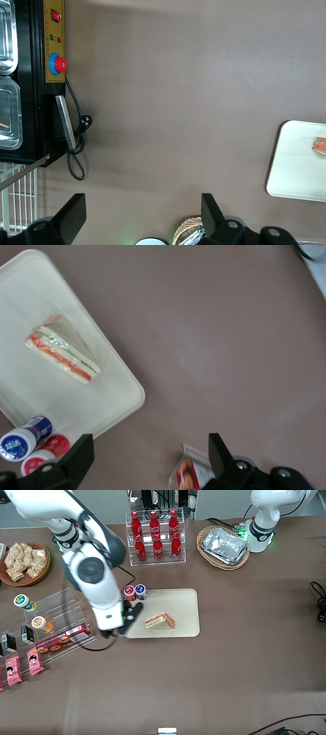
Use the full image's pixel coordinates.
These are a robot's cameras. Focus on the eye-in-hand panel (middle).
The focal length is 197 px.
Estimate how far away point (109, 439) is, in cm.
44.2
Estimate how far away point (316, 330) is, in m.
0.45
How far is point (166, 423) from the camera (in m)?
0.45
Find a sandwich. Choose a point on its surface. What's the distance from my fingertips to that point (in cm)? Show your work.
Where the fingertips would meet: pixel (152, 435), depth ≈ 15.5 cm
Sandwich: pixel (63, 354), depth ≈ 34.7 cm
Forward = object depth - fingertip depth = 34.7 - 15.5 = 19.2 cm
Right of the fingertips ≈ -17.0 cm
Down from the fingertips ≈ -7.6 cm
Total distance = sqrt(forward^2 + right^2 + down^2) = sqrt(19.2^2 + (-17.0)^2 + (-7.6)^2) = 26.7 cm
